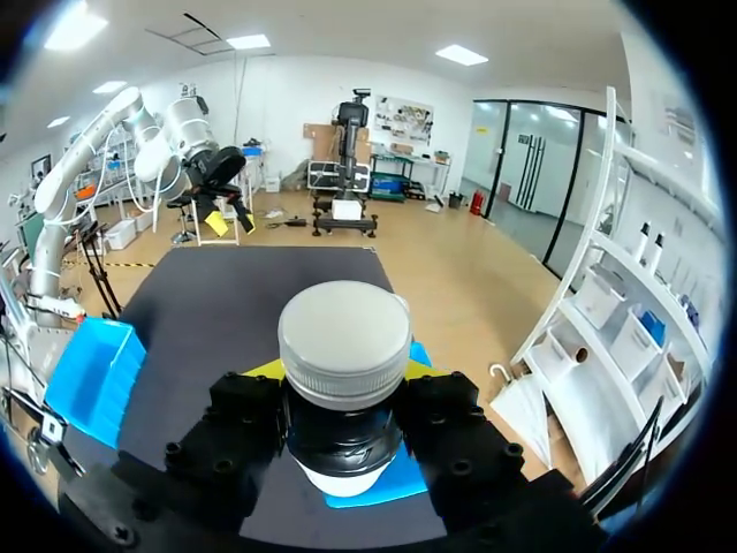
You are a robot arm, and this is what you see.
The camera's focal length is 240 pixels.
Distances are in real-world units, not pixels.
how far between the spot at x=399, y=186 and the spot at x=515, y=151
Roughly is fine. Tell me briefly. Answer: I get 2.1 m.
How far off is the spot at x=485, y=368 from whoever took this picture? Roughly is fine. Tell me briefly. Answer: I'd say 1.3 m.
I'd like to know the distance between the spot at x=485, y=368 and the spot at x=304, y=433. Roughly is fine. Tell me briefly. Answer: ~1.6 m
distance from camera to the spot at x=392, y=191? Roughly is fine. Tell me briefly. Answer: I'd say 3.9 m.
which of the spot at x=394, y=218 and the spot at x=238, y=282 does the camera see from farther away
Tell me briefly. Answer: The spot at x=394, y=218 is further.
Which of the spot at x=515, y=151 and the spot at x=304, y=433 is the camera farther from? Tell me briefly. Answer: I think the spot at x=515, y=151.
